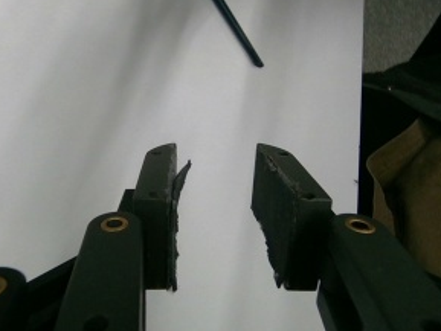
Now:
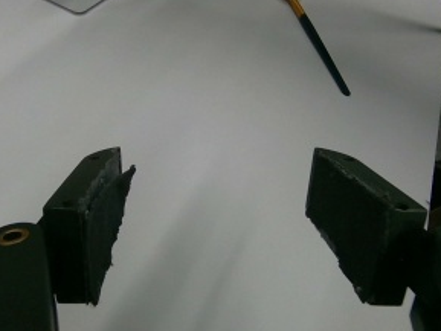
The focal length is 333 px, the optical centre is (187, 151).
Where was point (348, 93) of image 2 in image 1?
[261, 65]
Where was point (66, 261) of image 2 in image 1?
on the gripper
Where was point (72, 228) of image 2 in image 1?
on the gripper
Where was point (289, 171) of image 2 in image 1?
[209, 190]
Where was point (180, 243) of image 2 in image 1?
hidden
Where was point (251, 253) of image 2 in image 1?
[184, 303]
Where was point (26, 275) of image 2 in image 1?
on the gripper
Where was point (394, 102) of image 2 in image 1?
[313, 59]
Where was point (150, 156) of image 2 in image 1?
[51, 222]
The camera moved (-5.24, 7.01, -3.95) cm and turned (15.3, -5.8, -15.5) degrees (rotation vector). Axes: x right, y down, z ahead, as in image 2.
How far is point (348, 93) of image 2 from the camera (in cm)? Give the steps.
Match in image 1: (261, 65)
Lens distortion: small
Corrected for the turn = (261, 65) rotated by (-15.3, 5.8, 15.5) degrees = (303, 181)
Parallax in y = 181 - 93 = 88 px
Pixels from centre = 181 - 151 = 30 px
Depth = (focal length * move down - pixels from centre * move ahead) / parallax = (333 * 7.01 - 30 * (-3.95)) / 88 = (2334.33 - (-118.5)) / 88 = 2452.83 / 88 = 27.9 cm
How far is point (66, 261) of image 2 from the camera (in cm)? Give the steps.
Match in image 1: it moves with the camera, so can't triangulate
Estimated depth: about 7.0 cm
